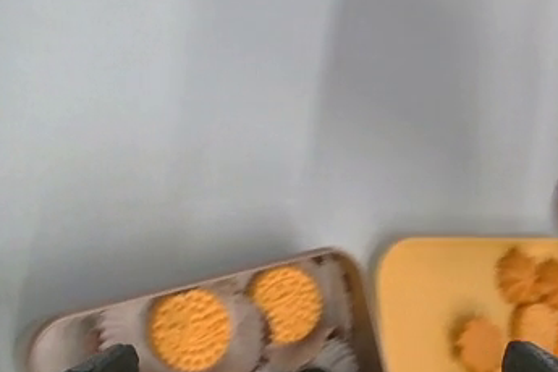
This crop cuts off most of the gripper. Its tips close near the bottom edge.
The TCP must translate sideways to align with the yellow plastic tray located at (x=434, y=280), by 3 inches to the right.
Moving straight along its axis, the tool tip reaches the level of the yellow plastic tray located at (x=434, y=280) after 8 inches.
